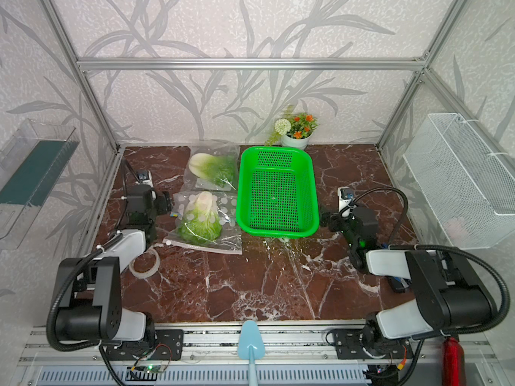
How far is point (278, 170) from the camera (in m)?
1.13
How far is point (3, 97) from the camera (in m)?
0.69
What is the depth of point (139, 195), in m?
0.70
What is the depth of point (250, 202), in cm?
104.3
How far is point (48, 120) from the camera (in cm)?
85.4
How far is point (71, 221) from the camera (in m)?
0.96
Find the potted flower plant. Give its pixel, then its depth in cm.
(293, 131), 110.5 cm
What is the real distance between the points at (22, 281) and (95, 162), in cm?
50.7
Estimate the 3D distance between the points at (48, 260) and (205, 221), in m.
0.48
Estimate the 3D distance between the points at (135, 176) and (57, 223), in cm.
34.4
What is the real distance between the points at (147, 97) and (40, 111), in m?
0.36
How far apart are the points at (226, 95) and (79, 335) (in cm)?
87.6
